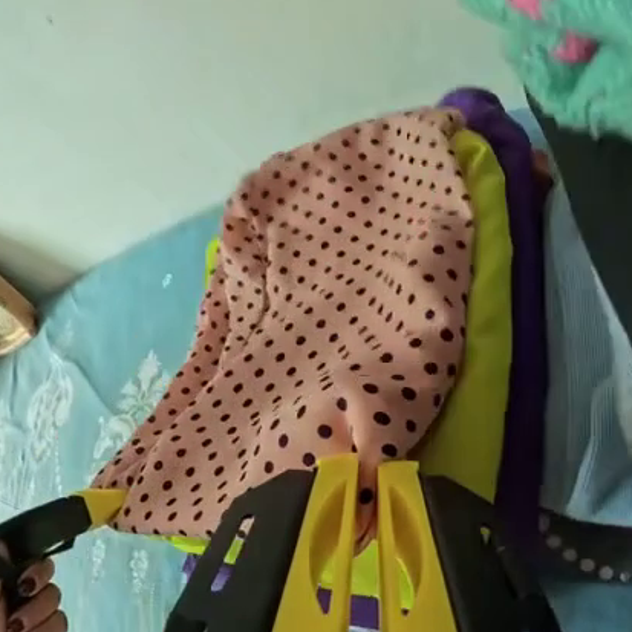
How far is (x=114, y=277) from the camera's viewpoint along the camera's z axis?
3.661 ft

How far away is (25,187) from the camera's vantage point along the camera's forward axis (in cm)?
95.6

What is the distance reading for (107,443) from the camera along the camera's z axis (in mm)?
796

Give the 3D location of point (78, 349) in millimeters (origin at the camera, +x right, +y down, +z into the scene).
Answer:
(-624, 49, 1063)

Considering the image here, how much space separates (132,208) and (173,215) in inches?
4.07

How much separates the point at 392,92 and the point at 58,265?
106.0 centimetres

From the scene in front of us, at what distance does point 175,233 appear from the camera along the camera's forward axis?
1.019 meters

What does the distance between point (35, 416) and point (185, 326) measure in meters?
0.659

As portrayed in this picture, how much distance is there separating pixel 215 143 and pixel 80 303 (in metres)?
0.646

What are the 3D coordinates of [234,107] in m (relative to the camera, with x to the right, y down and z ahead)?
(-0.152, -0.394, 0.783)

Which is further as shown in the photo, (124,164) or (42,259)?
(42,259)

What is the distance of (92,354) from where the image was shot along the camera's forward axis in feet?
3.281

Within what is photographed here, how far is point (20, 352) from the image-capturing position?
137.5 cm

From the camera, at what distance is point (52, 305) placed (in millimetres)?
1338

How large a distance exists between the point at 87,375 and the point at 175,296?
1.050 ft

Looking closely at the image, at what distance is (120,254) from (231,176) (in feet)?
1.465

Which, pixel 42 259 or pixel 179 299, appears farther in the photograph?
pixel 42 259

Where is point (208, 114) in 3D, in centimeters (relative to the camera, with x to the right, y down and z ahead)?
(-20.2, -39.3, 79.8)

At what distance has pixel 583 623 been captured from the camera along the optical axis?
24.0 centimetres

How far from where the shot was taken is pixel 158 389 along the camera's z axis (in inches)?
30.34
